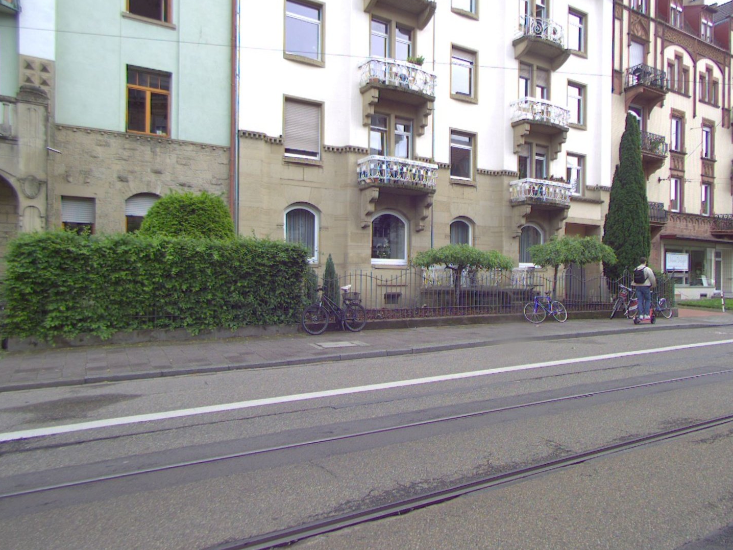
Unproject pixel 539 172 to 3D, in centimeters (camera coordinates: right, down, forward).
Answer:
(834, -476, 2399)

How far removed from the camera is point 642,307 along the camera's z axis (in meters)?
15.8

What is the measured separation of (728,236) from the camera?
31.2m

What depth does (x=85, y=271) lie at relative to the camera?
9.43 m

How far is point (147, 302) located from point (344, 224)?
9.28 meters

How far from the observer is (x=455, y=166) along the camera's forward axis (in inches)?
976

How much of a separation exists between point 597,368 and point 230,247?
24.4 ft

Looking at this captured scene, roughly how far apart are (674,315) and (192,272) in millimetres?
16257

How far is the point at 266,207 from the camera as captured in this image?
17371mm

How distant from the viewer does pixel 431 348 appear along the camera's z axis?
32.7 feet

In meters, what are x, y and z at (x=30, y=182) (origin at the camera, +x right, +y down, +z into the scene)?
(-8.09, -2.15, 12.27)

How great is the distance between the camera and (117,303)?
9.75m

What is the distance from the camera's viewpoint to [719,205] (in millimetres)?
32499

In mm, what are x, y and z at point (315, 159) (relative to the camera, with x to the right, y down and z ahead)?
(-1854, -4019, 18152)

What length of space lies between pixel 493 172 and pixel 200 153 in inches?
501

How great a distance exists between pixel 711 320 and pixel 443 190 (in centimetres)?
1076

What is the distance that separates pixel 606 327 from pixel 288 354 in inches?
369

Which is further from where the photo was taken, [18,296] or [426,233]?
[426,233]

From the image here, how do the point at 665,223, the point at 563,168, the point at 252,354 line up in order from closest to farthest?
the point at 252,354 < the point at 563,168 < the point at 665,223

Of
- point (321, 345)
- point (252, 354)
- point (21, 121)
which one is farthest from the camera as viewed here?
point (21, 121)

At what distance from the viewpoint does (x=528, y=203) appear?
22.9 m

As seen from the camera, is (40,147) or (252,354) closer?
(252,354)

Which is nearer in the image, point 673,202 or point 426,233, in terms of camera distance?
point 426,233
